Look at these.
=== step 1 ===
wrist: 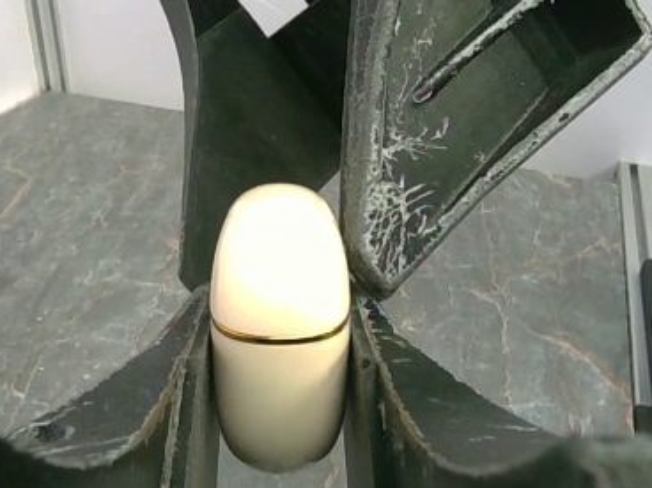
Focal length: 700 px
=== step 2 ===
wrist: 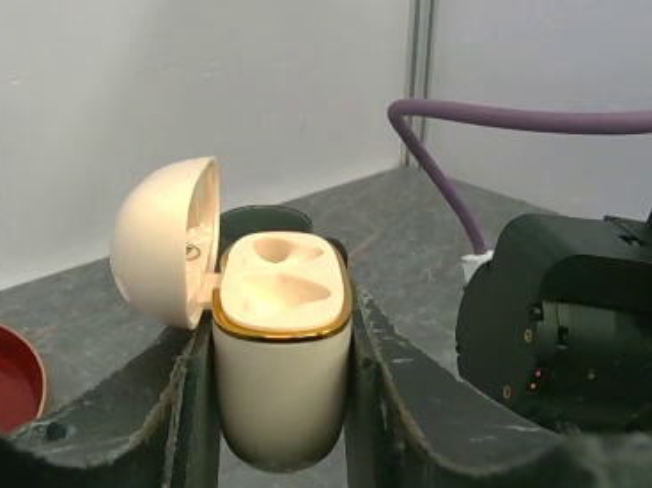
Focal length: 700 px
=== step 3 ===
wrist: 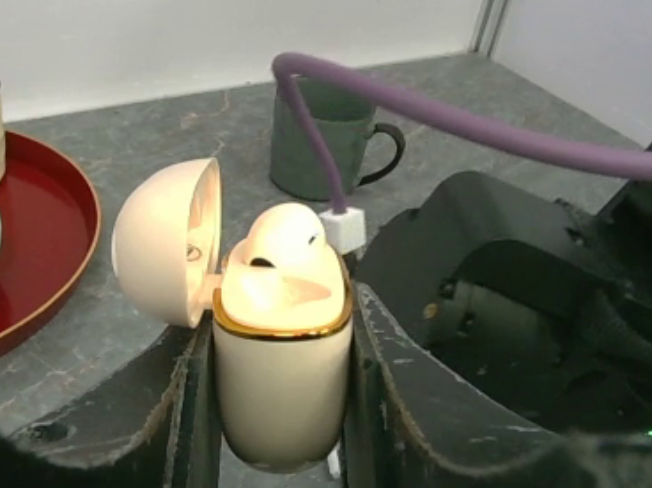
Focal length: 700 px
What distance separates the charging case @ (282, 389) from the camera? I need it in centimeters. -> Roughly 10.5cm.
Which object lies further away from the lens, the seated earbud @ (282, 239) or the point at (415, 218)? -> The point at (415, 218).
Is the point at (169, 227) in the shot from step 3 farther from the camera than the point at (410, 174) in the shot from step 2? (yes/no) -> No.
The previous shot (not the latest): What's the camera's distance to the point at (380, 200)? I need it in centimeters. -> Roughly 91.9cm.
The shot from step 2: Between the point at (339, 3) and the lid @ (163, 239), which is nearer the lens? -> The lid @ (163, 239).
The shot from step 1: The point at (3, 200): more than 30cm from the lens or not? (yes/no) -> Yes.
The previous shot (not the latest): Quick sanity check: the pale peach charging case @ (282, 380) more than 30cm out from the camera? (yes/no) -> No.
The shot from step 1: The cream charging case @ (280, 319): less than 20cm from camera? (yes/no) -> Yes.
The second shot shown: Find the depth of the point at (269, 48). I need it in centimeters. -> Roughly 85.3cm.
